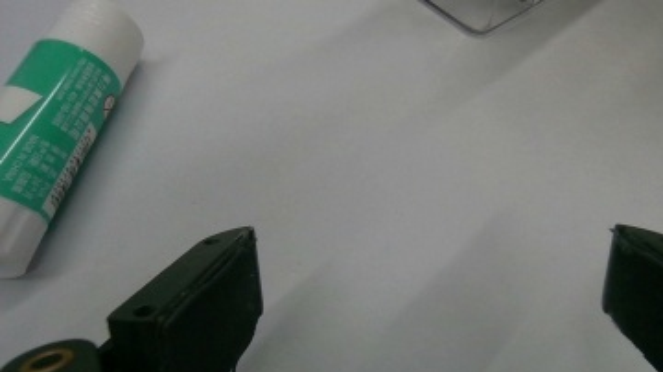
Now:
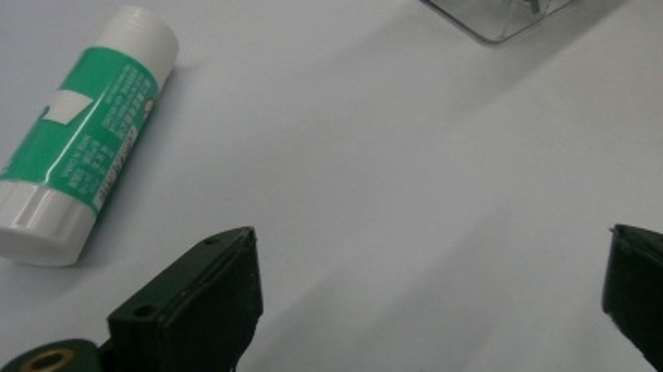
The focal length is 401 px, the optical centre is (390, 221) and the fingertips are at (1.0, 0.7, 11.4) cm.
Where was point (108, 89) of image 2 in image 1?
[60, 85]
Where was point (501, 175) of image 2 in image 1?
[491, 172]
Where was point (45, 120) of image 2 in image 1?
out of view
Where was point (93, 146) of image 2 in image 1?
[41, 146]
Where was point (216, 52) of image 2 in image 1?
[185, 46]
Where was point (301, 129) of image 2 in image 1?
[276, 126]
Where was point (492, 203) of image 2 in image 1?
[482, 202]
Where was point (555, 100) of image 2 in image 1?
[545, 91]
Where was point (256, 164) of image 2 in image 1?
[228, 164]
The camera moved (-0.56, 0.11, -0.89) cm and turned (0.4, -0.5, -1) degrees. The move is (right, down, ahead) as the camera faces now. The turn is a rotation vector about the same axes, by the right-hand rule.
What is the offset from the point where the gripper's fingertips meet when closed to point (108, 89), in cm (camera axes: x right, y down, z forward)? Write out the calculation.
Same point in image 1: (60, 85)
Lens distortion: small
Corrected for the turn = (60, 85) rotated by (-0.4, 0.5, 1) degrees = (69, 83)
Shift in x = 69 − 108 = -39 px
Pixels from centre = 69 − 390 = -321 px
Depth = (focal length × move right − pixels from centre × move ahead) / shift = (401 × (-0.56) − (-321) × (-0.89)) / (-39) = (-224.56 − 285.69) / (-39) = -510.25 / (-39) = 13.1 cm
Right of the camera = (x − centre x) × depth / focal length = (108 − 390) × 13.1 / 401 = -9.2 cm
Down from the camera = (y − centre y) × depth / focal length = (89 − 221) × 13.1 / 401 = -4.3 cm
Offset = (right, down, depth) − fingertips = (-9.2, -4.3, 13.1) − (1.0, 0.7, 11.4) = (-10.2, -5.0, 1.7) cm
Is that point where the fingertips would close? no
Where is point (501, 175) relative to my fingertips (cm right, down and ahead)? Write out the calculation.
Same point in image 1: (491, 172)
Lens distortion: small
Corrected for the turn = (491, 172) rotated by (-0.4, 0.5, 1) degrees = (495, 177)
Shift in x = 495 − 501 = -6 px, too small to triangulate
Estimated depth ≈ 16.0 cm
Right of the camera = (x − centre x) × depth / focal length = (501 − 390) × 16.0 / 401 = 4.4 cm
Down from the camera = (y − centre y) × depth / focal length = (175 − 221) × 16.0 / 401 = -1.8 cm
Offset = (right, down, depth) − fingertips = (4.4, -1.8, 16.0) − (1.0, 0.7, 11.4) = (3.4, -2.5, 4.6) cm
Is that point where the fingertips would close? no
